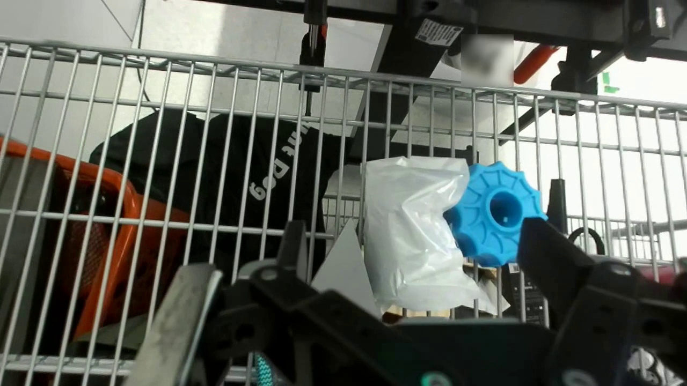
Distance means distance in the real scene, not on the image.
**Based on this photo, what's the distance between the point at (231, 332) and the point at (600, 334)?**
Somewhere around 9.1 cm.

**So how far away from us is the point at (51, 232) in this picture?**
37.6 cm or so.

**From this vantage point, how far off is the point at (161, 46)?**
It's about 109.2 cm away.

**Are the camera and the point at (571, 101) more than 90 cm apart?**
No

